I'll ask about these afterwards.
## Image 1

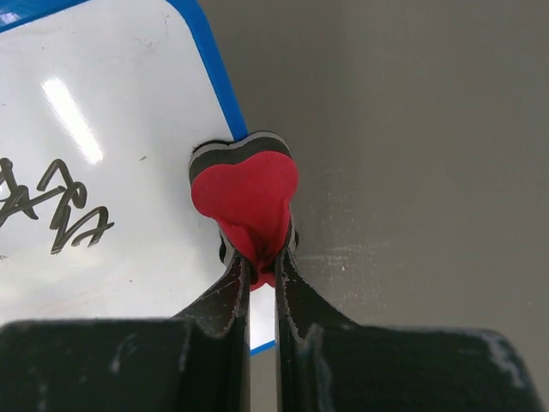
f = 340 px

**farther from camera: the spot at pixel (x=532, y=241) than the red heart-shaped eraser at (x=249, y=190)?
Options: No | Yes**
Yes

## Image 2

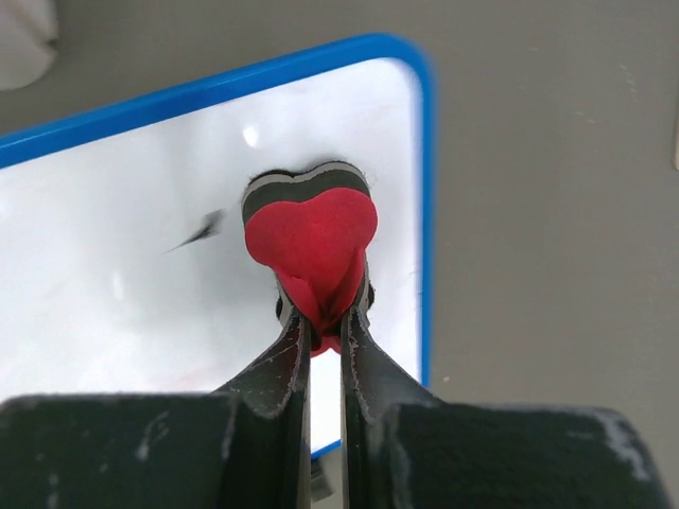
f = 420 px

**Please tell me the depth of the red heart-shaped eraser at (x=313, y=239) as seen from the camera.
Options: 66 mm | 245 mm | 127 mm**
127 mm

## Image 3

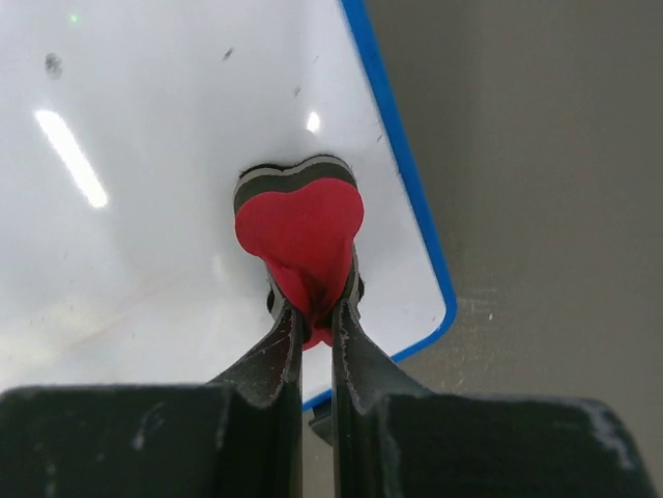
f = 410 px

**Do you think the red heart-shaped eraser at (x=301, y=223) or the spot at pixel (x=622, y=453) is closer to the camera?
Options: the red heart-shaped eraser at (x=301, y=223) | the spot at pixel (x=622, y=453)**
the spot at pixel (x=622, y=453)

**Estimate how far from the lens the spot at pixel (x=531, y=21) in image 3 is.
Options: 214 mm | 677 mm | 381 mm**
214 mm

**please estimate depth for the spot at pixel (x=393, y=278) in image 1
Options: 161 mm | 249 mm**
249 mm

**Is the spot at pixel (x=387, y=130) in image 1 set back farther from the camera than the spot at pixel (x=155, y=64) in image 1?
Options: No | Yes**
Yes

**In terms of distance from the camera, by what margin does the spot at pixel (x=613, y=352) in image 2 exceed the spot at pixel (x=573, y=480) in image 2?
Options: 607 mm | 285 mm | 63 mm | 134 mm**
285 mm

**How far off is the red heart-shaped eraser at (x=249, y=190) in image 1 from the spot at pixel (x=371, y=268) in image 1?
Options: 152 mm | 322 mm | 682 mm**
152 mm

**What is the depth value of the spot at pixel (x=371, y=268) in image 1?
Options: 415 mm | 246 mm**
246 mm

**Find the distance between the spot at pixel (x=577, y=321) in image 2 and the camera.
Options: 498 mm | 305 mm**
305 mm

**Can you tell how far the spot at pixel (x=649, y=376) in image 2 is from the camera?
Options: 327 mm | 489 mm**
327 mm

